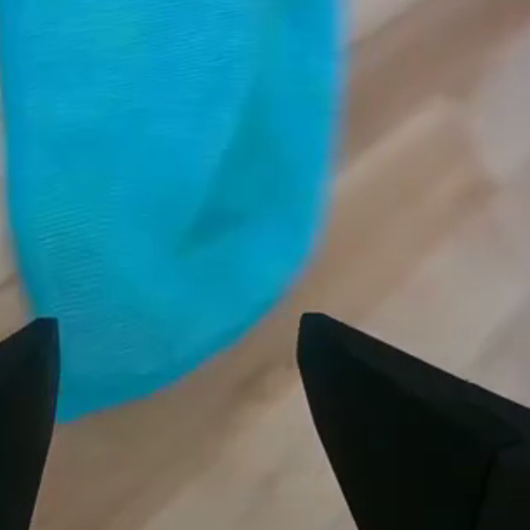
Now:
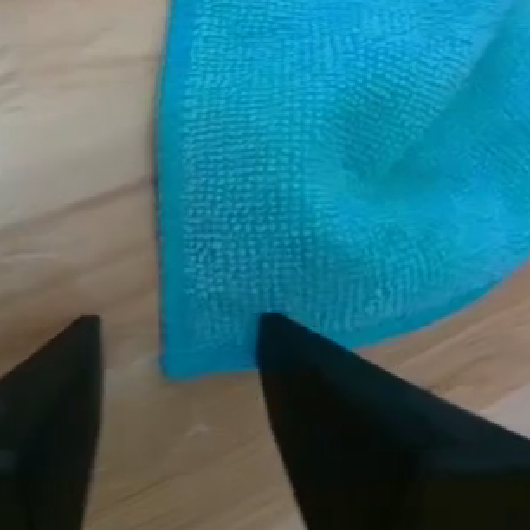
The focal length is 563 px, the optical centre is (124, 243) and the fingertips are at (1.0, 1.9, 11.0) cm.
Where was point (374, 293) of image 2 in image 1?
[194, 319]
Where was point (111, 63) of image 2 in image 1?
out of view
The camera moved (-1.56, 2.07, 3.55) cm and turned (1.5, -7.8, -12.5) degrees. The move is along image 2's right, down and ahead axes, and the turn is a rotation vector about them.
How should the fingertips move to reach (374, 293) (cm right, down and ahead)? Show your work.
Match in image 1: (194, 319)
Lens distortion: small
Corrected for the turn = (194, 319) rotated by (-1.5, 7.8, 12.5) degrees = (253, 358)
Disparity in x = 253 - 374 = -121 px
Pixels from centre = 253 - 124 = 129 px
Depth = (focal length * move right - pixels from centre * move ahead) / disparity = (563 * (-1.56) - 129 * 3.55) / (-121) = (-878.28 - 457.95) / (-121) = -1336.23 / (-121) = 11.0 cm
Right of the camera = (x - centre x) * depth / focal length = (374 - 124) * 11.0 / 563 = 4.9 cm
Down from the camera = (y - centre y) * depth / focal length = (293 - 243) * 11.0 / 563 = 1.0 cm
From the fingertips = (right, down, depth) - fingertips = (4.9, 1.0, 11.0) - (1.0, 1.9, 11.0) = (3.9, -0.9, 0.0) cm
If I closed now, would that point be between the fingertips? maybe
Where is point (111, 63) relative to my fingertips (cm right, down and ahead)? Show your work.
Match in image 1: out of view, so can't triangulate
Depth by eye ≈ 11.4 cm
Right of the camera = (x - centre x) * depth / focal length = (111 - 124) * 11.4 / 563 = -0.3 cm
Down from the camera = (y - centre y) * depth / focal length = (63 - 243) * 11.4 / 563 = -3.6 cm
From the fingertips = (right, down, depth) - fingertips = (-0.3, -3.6, 11.4) - (1.0, 1.9, 11.0) = (-1.3, -5.5, 0.4) cm
If I closed now, would that point be between the fingertips? no
